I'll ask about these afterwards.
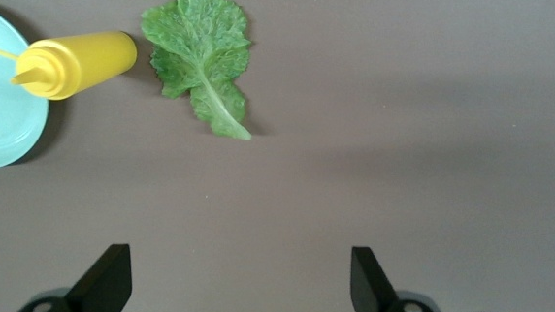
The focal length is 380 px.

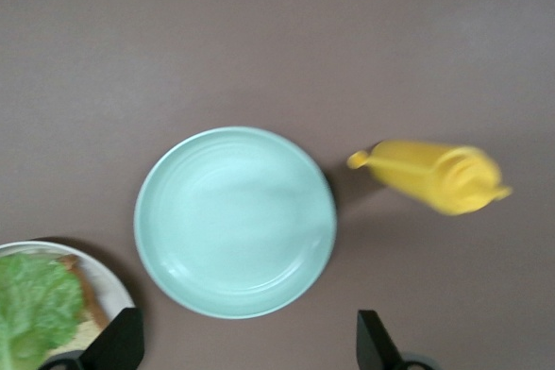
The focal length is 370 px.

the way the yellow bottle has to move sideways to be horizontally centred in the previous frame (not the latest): right.
